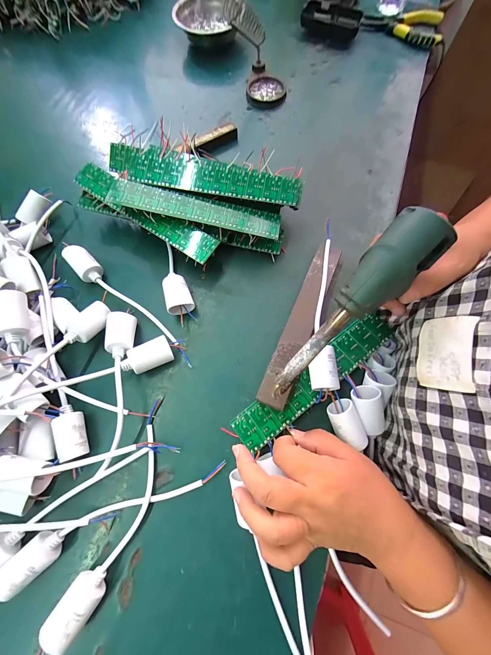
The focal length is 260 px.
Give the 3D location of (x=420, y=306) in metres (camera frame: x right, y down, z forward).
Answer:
(0.160, -0.019, 0.239)

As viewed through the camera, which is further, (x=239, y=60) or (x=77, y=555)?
(x=239, y=60)

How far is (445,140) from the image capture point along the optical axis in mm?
728

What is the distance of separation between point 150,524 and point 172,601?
65mm

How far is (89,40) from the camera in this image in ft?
1.57

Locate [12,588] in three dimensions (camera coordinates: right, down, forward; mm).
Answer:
(-195, 217, 218)

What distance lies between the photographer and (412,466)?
21.4 cm

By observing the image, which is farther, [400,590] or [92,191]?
[92,191]

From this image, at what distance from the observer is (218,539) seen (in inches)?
9.76

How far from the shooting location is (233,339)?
1.023 ft

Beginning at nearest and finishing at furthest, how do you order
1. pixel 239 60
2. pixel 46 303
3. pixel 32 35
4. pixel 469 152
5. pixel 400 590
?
1. pixel 400 590
2. pixel 46 303
3. pixel 239 60
4. pixel 32 35
5. pixel 469 152

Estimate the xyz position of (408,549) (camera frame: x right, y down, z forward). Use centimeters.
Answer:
(12.3, 16.8, 19.7)

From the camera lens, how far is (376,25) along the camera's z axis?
41.7 centimetres

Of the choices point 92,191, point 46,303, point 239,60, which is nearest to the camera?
point 46,303

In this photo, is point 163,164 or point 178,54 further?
point 178,54

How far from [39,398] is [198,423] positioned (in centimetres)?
15.4

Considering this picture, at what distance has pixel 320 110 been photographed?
410 mm

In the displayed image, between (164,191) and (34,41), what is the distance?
507 mm

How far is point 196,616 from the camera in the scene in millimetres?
233

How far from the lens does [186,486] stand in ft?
0.85

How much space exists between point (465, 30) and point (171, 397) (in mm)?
949

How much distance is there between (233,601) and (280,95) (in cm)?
64.8

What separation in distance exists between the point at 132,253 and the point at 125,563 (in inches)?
13.63
